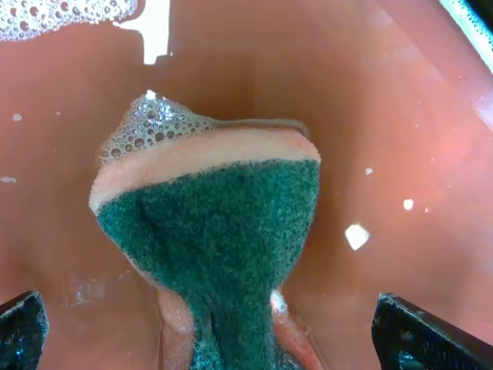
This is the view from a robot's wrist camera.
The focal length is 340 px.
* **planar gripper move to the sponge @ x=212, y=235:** Right by 0.1 cm / up by 2.9 cm.
